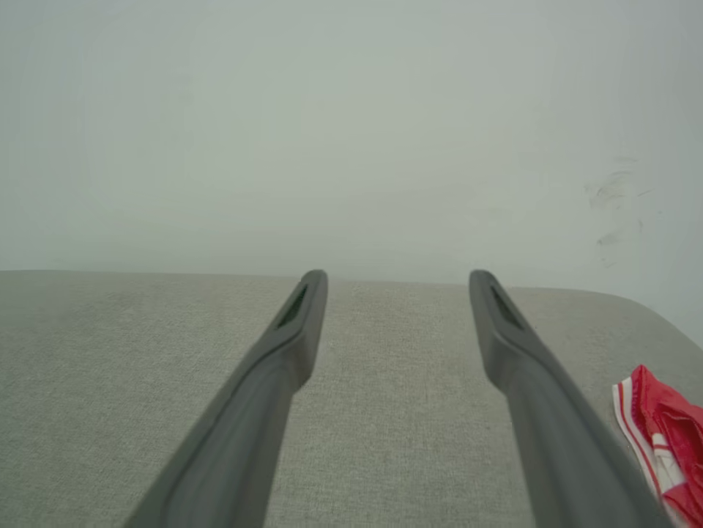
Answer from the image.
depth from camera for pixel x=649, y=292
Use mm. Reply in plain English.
Relative to the camera, pixel x=649, y=292 sits at a depth of 617 mm.

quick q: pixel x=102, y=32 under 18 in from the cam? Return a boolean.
False

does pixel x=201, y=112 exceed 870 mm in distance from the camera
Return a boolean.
False

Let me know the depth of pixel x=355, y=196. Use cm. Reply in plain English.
From the lens, pixel x=355, y=196 is about 64.6 cm away.

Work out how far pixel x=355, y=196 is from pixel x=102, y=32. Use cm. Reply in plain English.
Going straight from pixel x=355, y=196 to pixel x=102, y=32 covers 49.5 cm.

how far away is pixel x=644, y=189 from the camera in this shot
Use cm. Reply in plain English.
In camera coordinates, pixel x=644, y=189 has a depth of 55.8 cm.

